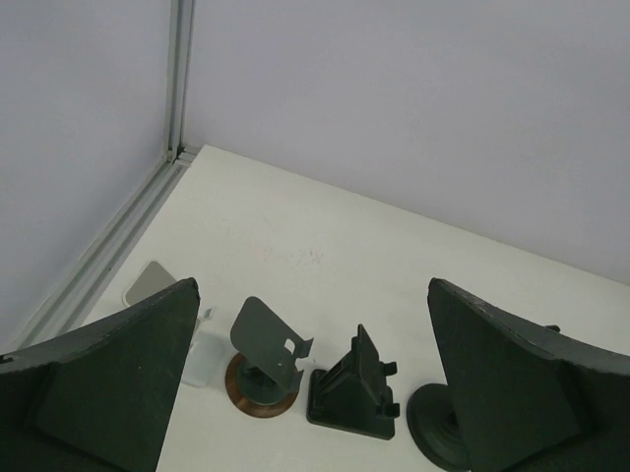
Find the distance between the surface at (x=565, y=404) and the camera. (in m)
0.067 m
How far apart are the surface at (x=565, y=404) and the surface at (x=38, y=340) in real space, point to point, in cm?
56.3 cm
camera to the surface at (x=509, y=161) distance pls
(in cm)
77.2 cm
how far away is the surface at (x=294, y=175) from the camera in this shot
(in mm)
831 mm
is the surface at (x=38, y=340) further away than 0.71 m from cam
no
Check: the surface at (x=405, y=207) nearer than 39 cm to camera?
no
